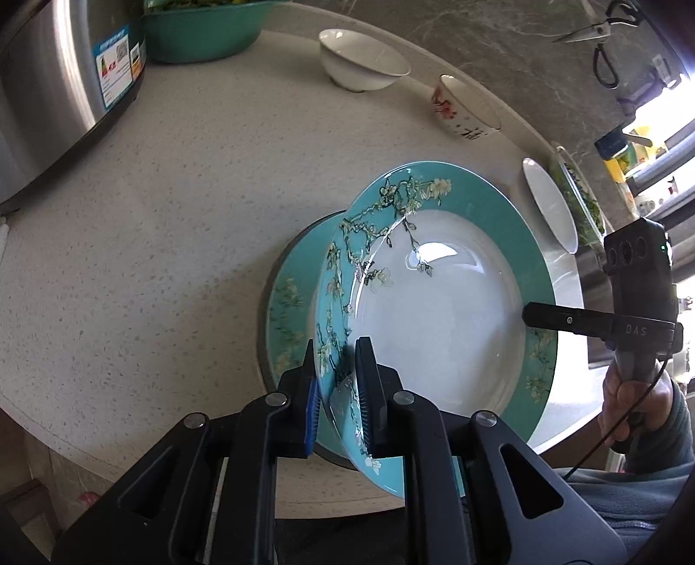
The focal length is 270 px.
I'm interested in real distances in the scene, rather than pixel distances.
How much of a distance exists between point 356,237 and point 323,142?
0.165 metres

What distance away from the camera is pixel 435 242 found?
0.547 ft

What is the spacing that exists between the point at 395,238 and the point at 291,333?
0.085m

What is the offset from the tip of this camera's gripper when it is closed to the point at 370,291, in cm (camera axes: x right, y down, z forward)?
(1.6, -3.2, 1.2)

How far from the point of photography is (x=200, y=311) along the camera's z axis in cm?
16.1

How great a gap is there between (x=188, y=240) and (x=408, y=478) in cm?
19.1

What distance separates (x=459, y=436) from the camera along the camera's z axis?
0.068 metres

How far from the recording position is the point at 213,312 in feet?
0.540

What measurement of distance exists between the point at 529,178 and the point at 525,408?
0.368 m

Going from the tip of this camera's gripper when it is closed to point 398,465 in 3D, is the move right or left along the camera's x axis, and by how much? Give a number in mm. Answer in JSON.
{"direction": "right", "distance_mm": 30}

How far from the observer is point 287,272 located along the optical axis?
170 mm

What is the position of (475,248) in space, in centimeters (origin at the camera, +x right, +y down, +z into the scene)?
(10.0, -2.8, 18.1)

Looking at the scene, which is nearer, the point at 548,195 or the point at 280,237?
the point at 280,237

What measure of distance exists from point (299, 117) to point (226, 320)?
0.707 ft

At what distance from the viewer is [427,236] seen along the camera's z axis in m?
0.164

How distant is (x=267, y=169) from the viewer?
0.688 ft

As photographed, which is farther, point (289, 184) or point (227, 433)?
point (289, 184)

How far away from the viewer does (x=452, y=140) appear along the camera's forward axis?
1.095ft

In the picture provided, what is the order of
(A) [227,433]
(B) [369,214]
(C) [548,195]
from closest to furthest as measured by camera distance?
(A) [227,433], (B) [369,214], (C) [548,195]

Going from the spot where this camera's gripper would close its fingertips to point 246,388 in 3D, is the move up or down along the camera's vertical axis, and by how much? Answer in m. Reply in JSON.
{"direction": "down", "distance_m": 0.032}

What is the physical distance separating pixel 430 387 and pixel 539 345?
0.366 ft

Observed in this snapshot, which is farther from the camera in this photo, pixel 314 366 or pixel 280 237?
pixel 280 237

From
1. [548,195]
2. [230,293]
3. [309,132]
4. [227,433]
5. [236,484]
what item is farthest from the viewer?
[548,195]

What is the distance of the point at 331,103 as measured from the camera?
0.264 metres

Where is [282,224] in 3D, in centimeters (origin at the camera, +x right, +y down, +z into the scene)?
(-4.5, -4.7, 20.1)

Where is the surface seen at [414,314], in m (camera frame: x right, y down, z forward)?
(0.043, 0.017, 0.154)

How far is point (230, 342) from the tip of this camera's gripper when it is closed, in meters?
0.079
